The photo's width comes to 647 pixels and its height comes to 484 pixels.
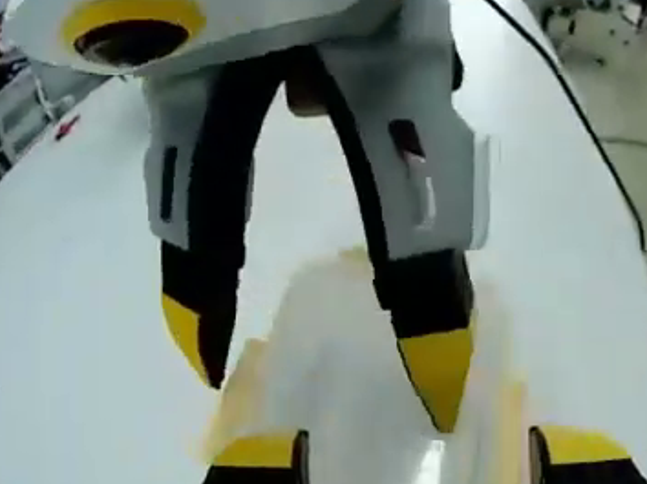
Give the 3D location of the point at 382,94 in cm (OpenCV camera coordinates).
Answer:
(1.2, -3.4, 8.3)

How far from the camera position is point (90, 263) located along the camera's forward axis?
1.222 ft

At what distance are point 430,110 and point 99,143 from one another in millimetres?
712

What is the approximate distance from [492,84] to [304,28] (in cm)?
48.9

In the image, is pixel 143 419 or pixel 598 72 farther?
pixel 598 72

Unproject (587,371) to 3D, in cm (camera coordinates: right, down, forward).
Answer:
(15.7, 8.1, 18.7)

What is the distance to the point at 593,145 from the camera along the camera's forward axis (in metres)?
0.333

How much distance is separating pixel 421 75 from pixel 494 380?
189 millimetres

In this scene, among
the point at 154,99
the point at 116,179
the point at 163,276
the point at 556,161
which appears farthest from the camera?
the point at 116,179

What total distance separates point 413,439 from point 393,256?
0.482 ft

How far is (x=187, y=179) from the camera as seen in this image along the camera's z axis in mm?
119

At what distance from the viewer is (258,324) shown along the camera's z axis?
272mm

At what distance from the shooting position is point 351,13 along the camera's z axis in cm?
6.3

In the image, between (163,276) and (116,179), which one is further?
(116,179)

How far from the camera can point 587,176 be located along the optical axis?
304 millimetres

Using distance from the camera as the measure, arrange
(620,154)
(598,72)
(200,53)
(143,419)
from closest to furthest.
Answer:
(200,53), (143,419), (620,154), (598,72)

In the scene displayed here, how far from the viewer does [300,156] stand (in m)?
0.411

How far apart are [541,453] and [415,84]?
9.7cm

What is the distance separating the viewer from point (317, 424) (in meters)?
0.212

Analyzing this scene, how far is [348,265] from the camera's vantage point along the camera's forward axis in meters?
0.290

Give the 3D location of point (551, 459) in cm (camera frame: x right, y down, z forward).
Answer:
(5.3, 5.5, 7.3)

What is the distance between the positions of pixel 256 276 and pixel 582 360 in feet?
0.794

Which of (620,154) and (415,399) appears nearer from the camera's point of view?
(415,399)
